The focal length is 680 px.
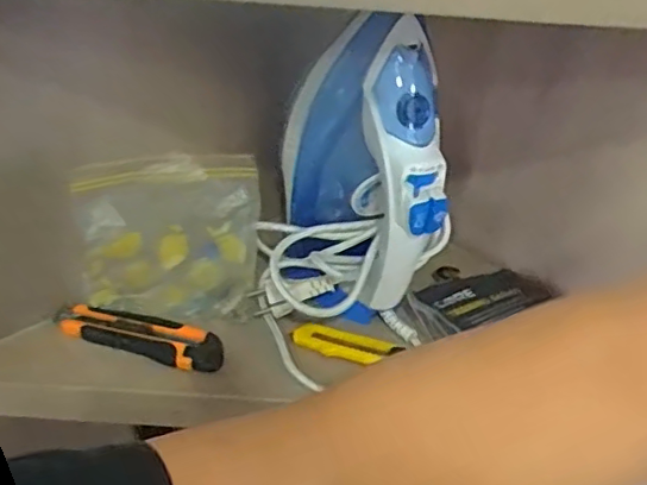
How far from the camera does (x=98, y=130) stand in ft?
1.777

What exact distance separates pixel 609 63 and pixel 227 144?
1.021 ft

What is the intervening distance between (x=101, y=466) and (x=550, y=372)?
0.191 metres

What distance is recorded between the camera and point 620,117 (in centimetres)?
55.2

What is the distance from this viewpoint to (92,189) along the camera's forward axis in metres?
0.565

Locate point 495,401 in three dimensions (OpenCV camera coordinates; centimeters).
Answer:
(6.8, 6.2, 26.9)

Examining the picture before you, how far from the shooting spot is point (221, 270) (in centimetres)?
61.8

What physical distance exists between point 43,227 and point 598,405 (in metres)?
0.447

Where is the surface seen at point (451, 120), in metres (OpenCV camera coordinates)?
(0.118, -0.112, 0.629)

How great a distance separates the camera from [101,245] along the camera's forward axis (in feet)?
1.869

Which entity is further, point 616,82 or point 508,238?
point 508,238

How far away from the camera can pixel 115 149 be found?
55.6 cm

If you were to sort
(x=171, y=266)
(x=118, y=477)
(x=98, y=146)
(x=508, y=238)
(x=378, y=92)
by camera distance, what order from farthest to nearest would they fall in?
(x=508, y=238)
(x=171, y=266)
(x=98, y=146)
(x=378, y=92)
(x=118, y=477)

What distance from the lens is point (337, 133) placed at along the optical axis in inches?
21.34

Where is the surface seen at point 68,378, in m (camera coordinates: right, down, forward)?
(-0.200, 0.107, 0.537)

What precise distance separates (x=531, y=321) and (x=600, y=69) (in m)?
0.315

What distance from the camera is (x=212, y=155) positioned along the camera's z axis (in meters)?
0.585

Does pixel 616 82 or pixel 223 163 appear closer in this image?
pixel 616 82

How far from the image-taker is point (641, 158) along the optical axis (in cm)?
58.1

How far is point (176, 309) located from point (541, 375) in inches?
16.23

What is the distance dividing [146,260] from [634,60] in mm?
423

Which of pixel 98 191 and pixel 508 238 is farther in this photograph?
pixel 508 238

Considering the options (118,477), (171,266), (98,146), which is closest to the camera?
(118,477)
